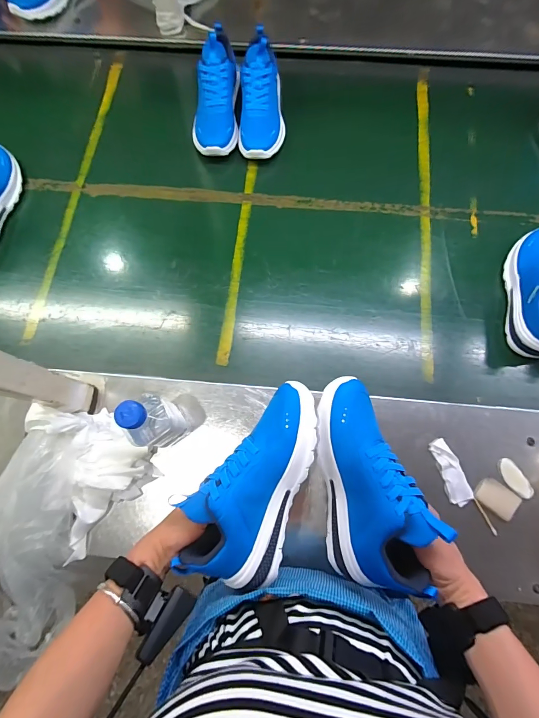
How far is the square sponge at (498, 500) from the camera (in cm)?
51.1
